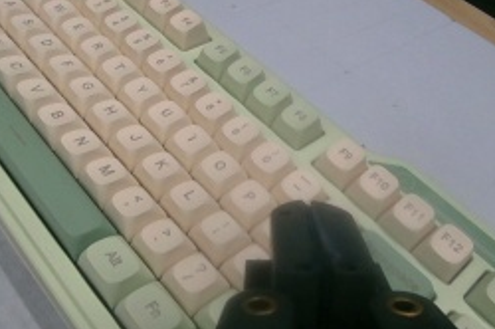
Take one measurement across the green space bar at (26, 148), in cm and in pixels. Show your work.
Actual size ≈ 1.7 cm
Endpoints: (4, 166), (40, 138)
Size in the image = sqrt((40 - 4)^2 + (166 - 138)^2) = 46 px
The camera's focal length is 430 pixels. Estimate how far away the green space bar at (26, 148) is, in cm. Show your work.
Distance = focal length * actual size / size in the image = 430 * 1.7 / 46 = 15.9 cm
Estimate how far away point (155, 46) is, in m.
0.212
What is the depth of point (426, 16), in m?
0.364
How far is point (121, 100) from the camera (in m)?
0.196
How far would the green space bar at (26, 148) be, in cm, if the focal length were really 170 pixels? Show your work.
Distance = focal length * actual size / size in the image = 170 * 1.7 / 46 = 6.3 cm
